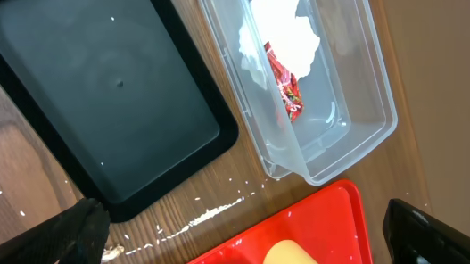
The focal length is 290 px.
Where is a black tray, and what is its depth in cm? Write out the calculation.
Location: (94, 76)
Edges: (24, 115), (174, 8)
Span in pixels = √((174 - 24)² + (115 - 8)²) = 184 px
Physical span ≈ 20.5 cm
Depth = focal length × physical span / span in pixels = 290 × 20.5 / 184 = 32.3 cm
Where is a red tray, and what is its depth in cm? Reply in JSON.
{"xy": [325, 218], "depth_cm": 49.8}
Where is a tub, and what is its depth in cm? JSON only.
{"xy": [361, 84], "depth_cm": 45.1}
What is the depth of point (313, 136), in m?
0.478
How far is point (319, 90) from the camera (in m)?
0.482
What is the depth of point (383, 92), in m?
0.420
